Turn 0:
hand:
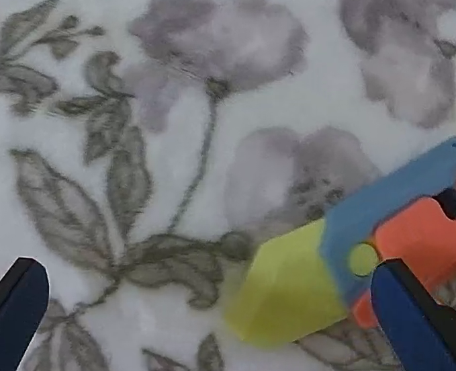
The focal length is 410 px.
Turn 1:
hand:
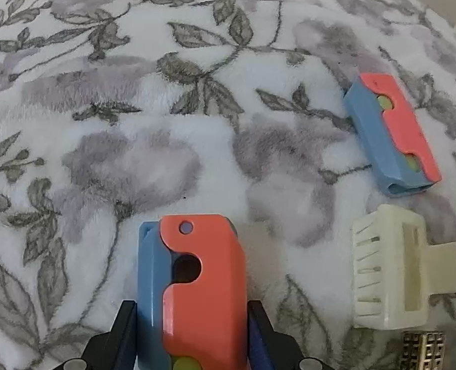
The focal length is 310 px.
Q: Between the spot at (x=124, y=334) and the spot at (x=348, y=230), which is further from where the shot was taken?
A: spot at (x=348, y=230)
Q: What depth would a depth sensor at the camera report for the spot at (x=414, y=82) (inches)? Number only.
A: 7.3
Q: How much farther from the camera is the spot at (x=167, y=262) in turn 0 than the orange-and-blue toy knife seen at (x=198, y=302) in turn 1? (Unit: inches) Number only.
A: 1.7
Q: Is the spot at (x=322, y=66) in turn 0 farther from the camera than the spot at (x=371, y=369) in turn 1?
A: Yes
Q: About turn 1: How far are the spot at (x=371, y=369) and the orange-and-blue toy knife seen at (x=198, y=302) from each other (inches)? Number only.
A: 3.7
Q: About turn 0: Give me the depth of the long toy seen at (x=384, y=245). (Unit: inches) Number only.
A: 4.9
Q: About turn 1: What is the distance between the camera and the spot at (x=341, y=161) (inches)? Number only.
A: 6.1
